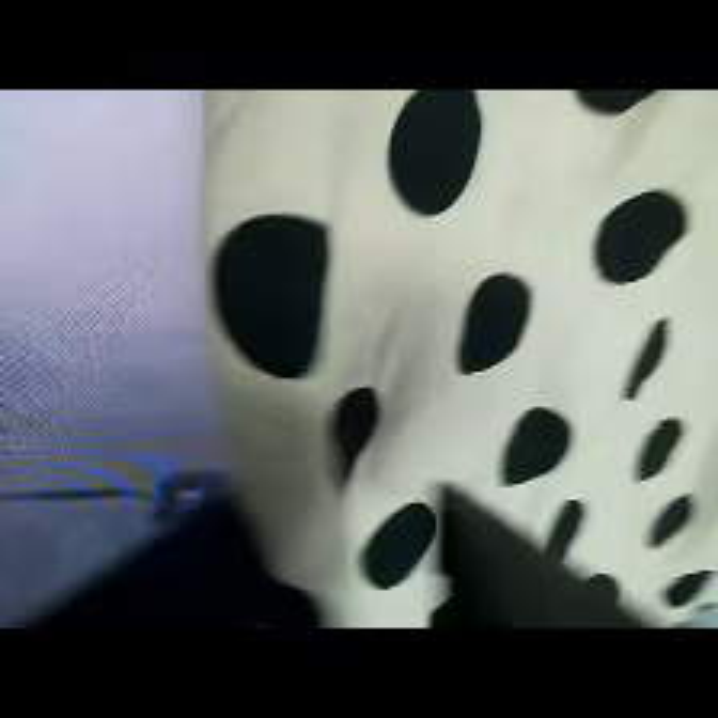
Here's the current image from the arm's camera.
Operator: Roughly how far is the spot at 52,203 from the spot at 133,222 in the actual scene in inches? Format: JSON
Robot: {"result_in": 0.5}
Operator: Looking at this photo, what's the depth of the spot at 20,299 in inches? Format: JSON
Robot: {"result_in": 5.0}
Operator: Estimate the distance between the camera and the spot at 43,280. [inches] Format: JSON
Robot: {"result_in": 5.0}
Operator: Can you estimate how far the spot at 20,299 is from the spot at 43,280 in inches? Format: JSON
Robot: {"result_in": 0.2}
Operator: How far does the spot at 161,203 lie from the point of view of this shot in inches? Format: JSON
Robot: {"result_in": 5.1}
